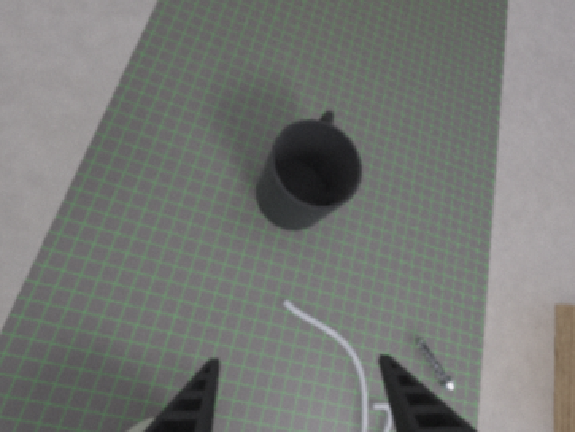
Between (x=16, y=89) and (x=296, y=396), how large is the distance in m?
1.36

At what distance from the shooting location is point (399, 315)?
35.4cm

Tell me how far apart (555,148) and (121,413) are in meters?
2.24

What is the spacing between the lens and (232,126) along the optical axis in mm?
364

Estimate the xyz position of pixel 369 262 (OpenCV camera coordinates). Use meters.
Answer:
(0.099, 0.060, 0.363)

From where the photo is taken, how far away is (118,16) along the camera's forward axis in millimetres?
1232

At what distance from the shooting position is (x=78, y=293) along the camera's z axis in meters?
0.28

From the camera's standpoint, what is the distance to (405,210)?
0.40 meters

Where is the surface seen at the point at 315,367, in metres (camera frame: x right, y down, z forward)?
(0.030, 0.166, 0.312)

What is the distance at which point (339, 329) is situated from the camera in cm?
33.0

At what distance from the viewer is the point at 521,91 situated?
175.3 centimetres

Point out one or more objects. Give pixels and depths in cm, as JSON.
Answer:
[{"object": "mug", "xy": [308, 173], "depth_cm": 36.9}, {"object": "bolt", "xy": [436, 366], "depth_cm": 33.7}]

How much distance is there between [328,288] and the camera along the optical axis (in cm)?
34.0
